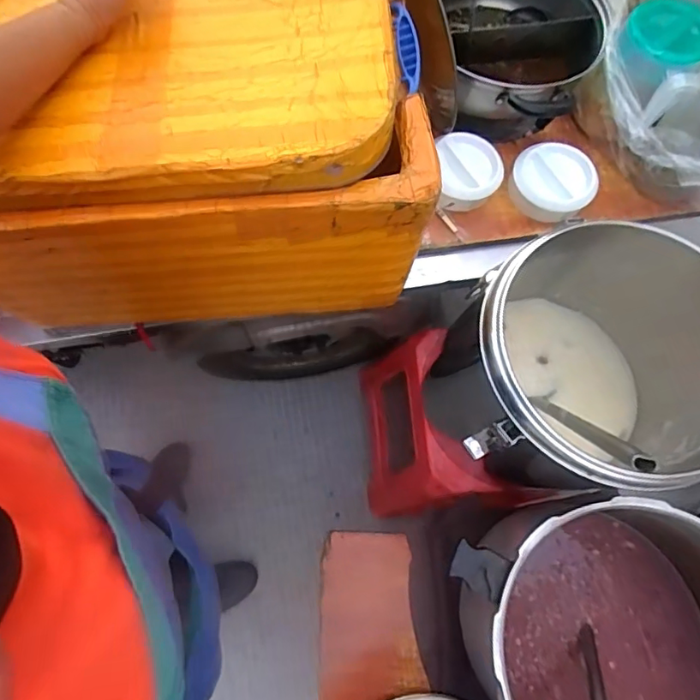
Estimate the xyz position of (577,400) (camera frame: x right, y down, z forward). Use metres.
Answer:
(0.338, 0.074, 0.852)

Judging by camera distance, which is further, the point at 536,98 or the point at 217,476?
the point at 217,476

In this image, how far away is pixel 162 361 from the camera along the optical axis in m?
1.257

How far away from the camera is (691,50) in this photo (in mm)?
766

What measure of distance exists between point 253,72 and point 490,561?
2.015ft

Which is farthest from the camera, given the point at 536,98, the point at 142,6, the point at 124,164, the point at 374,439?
the point at 374,439

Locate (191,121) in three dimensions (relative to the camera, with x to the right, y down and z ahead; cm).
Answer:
(-15.5, -22.3, 48.0)

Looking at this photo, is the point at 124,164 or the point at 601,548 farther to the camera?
the point at 601,548

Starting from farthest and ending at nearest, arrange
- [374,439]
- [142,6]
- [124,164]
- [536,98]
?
[374,439] > [536,98] > [142,6] > [124,164]

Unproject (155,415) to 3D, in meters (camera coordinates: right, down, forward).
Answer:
(-0.492, 0.166, 1.277)

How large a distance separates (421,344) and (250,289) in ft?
1.282

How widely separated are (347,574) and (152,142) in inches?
26.79

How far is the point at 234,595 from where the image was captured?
1209 mm

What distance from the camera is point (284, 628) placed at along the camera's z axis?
124.5cm

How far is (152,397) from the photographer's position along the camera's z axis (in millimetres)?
1275

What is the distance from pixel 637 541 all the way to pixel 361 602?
1.367ft

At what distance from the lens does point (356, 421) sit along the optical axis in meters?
1.363

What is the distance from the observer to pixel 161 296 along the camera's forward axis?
2.172 feet

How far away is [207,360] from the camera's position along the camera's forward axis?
118.4 cm

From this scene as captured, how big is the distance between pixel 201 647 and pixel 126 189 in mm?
501

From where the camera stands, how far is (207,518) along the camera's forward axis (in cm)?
126.1

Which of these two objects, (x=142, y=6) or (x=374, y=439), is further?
(x=374, y=439)

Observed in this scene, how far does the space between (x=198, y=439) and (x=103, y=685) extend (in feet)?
3.615
